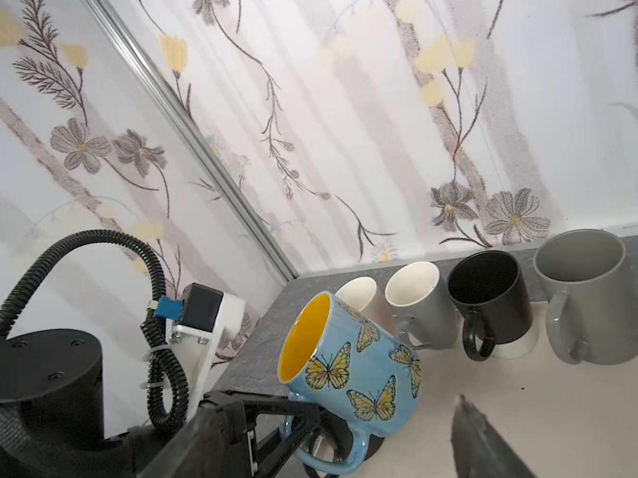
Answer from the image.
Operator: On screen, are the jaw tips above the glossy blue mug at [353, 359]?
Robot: No.
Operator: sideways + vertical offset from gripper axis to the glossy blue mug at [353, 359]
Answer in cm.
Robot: 1.8 cm to the right; 13.3 cm down.
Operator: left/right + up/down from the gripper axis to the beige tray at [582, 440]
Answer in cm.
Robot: 24.0 cm to the right; 23.3 cm down.
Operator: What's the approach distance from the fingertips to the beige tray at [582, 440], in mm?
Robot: 158 mm.
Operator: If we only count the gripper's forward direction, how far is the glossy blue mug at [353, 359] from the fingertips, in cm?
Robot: 15.4 cm.
